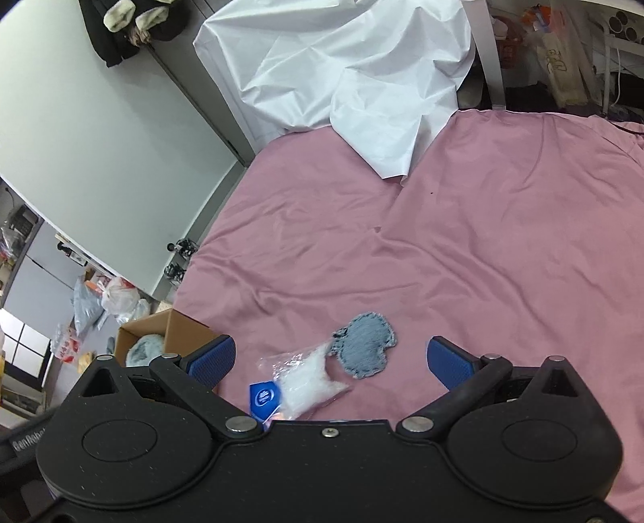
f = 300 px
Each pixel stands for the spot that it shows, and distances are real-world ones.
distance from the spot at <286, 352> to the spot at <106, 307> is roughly 131.5 cm
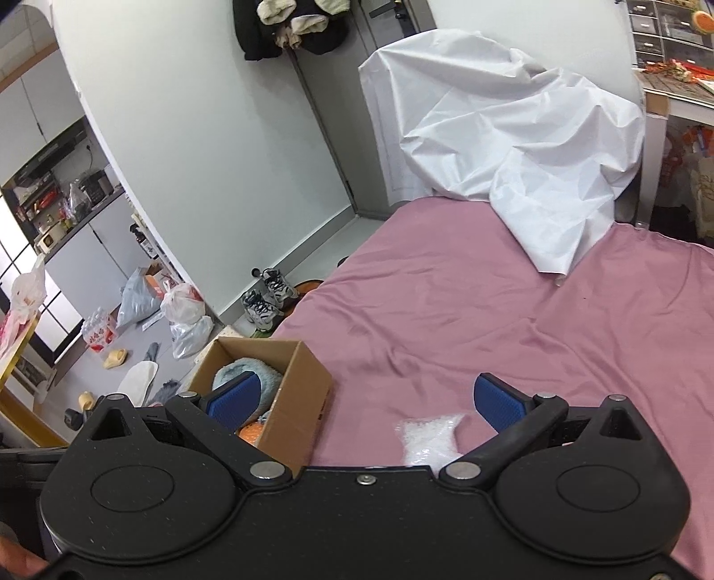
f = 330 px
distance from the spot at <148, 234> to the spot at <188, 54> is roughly 83.8 cm
